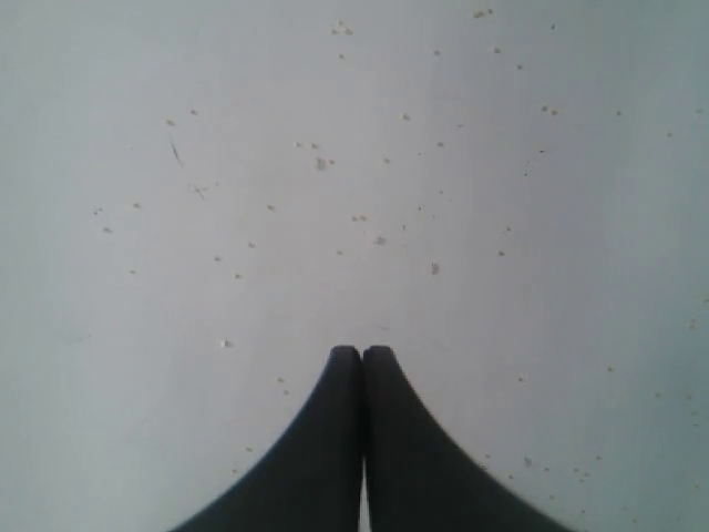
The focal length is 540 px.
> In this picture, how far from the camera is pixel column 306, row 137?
20.1 cm
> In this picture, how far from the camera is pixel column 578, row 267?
22.2 cm
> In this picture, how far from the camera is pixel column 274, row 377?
21.6 cm
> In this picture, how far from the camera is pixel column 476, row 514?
6.1 cm
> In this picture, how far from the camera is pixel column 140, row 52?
19.0 cm
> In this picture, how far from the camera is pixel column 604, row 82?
20.9 cm
